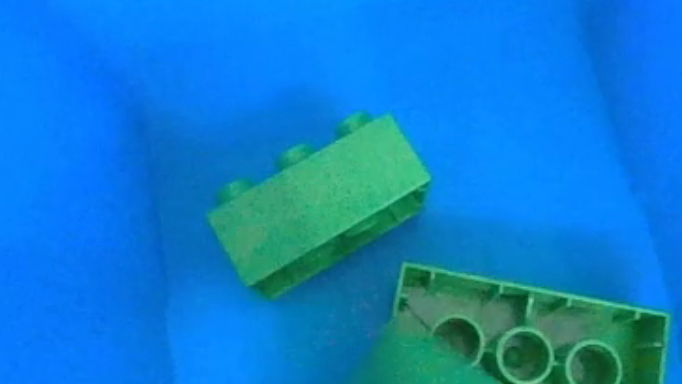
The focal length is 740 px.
(1) How long is the green plastic brick at x=332, y=199 in inches?
Solution: 1.8 in
(2) Looking at this photo, what's the depth of the green plastic brick at x=332, y=199 in inches?
Solution: 6.4 in
